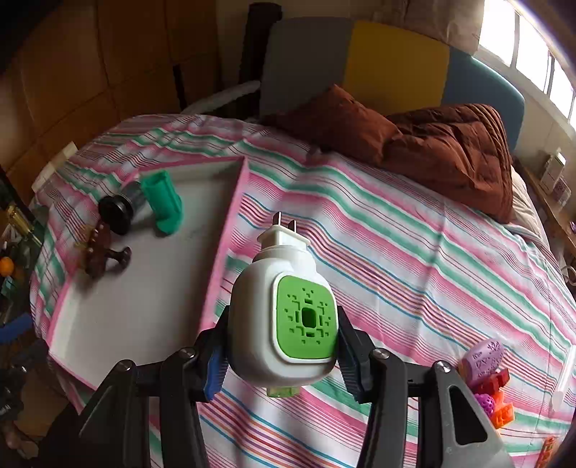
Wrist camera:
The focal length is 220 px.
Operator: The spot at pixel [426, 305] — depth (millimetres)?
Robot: It's about 187 millimetres away.
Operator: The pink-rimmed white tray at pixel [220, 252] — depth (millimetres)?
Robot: It's about 182 millimetres away.
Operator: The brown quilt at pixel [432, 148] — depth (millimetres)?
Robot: It's about 263 millimetres away.
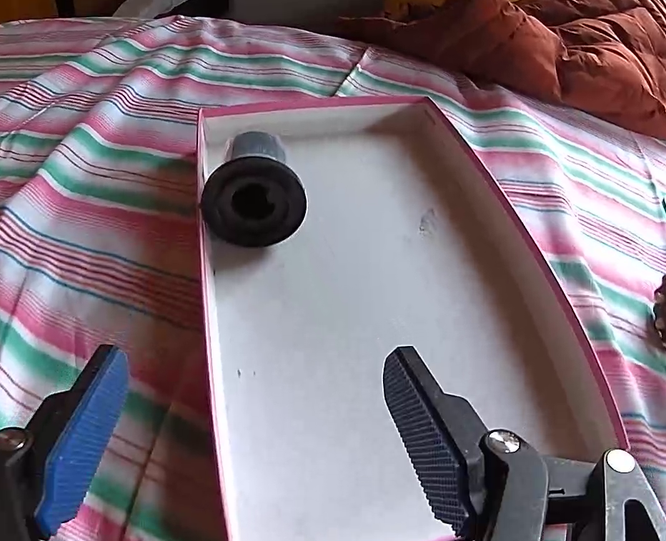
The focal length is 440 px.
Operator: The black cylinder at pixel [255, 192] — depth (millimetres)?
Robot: It's about 239 millimetres away.
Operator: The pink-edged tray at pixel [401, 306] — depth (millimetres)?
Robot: It's about 244 millimetres away.
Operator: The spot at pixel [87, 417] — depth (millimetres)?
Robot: It's about 81 millimetres away.
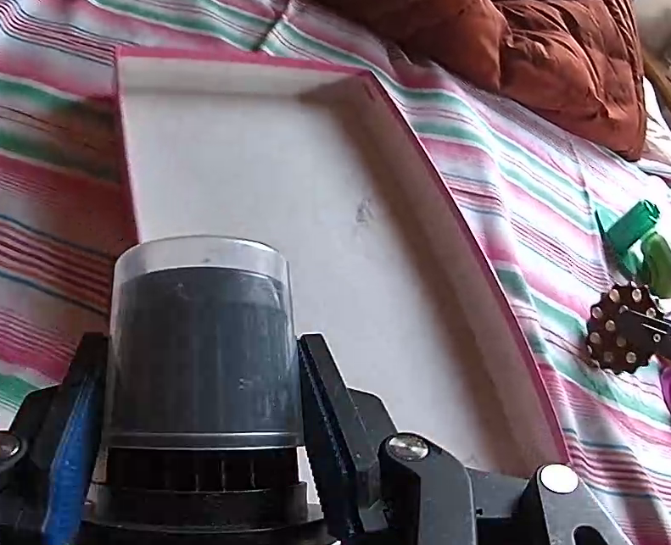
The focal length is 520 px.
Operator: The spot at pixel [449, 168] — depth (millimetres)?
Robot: It's about 394 millimetres away.
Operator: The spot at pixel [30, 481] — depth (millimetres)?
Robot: It's about 65 millimetres away.
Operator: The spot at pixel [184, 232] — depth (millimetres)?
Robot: It's about 253 millimetres away.
